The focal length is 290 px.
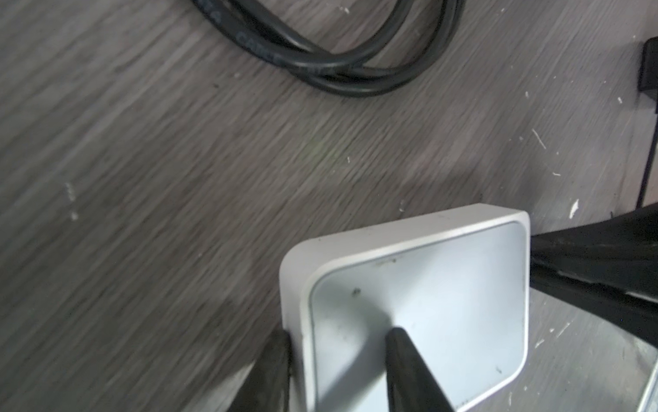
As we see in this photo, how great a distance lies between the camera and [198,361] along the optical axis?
0.312ft

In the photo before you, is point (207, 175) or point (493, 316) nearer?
point (207, 175)

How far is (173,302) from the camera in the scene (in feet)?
0.293

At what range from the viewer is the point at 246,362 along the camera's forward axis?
0.334ft

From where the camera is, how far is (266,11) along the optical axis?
0.248 ft

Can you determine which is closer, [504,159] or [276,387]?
[276,387]

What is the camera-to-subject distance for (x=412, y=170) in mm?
120

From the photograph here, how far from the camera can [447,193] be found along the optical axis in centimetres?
13.0

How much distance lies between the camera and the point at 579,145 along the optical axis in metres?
0.172

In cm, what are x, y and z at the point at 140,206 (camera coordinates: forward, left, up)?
(8.2, 5.1, 0.0)

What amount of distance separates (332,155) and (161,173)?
0.054m

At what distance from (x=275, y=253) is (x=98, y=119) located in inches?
2.36

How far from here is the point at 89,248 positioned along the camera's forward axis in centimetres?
7.9

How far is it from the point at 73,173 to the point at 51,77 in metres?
0.022

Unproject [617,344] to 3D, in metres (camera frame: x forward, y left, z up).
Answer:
(0.227, -0.223, -0.099)

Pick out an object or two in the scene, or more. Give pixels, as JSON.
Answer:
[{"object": "black cable coil", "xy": [312, 49]}]

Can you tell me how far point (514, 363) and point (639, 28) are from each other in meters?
0.231

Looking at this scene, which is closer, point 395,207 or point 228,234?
point 228,234
